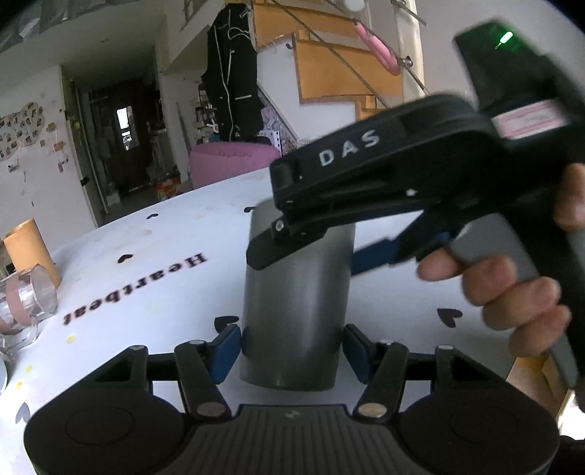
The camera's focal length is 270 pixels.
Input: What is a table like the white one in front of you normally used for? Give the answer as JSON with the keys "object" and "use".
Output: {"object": "table", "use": "holding things at a convenient height"}
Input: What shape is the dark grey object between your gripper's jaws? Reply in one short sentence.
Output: It is roughly cylindrical, with a flat end and rounded edges.
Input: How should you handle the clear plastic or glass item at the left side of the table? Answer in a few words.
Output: Grip it gently and steadily.
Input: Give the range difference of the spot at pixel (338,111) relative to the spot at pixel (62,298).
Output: ~35.5cm
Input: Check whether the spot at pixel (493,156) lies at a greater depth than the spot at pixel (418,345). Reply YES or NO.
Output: NO
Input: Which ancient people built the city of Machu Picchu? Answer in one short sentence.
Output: The Inca built Machu Picchu in the 15th century.
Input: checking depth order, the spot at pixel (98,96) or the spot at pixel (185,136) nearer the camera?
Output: the spot at pixel (185,136)
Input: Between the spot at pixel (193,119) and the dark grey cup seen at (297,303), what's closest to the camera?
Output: the dark grey cup seen at (297,303)
